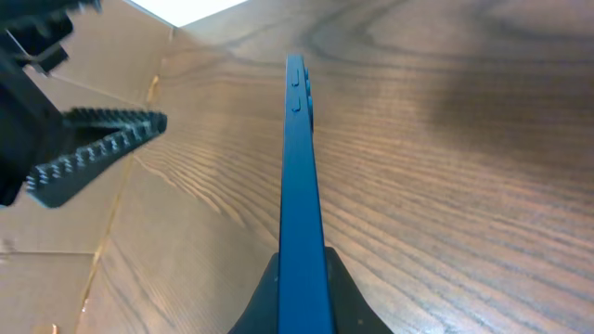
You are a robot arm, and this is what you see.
Report the depth value at the point at 74,269.
a: 1228 millimetres
b: 709 millimetres
c: 2129 millimetres
d: 409 millimetres
Answer: b: 709 millimetres
Let me know how far beyond the point at 226,314 the point at 42,153 sits along the viewing direction.
a: 249 millimetres
b: 514 millimetres
c: 121 millimetres
Answer: c: 121 millimetres
From the camera, how far is the point at 433,224?
a: 395 millimetres
b: 693 millimetres
c: 225 millimetres
d: 128 millimetres
Answer: c: 225 millimetres
What's the distance from my viewpoint to the point at 276,231?
a: 2958 millimetres
b: 1434 millimetres
c: 696 millimetres
d: 337 millimetres
Answer: d: 337 millimetres
Range to the point at 429,126?
a: 75 millimetres
b: 246 millimetres
c: 446 millimetres
d: 136 millimetres
Answer: b: 246 millimetres
What's the camera depth reading for the point at 214,67?
a: 270 millimetres
b: 543 millimetres
Answer: b: 543 millimetres
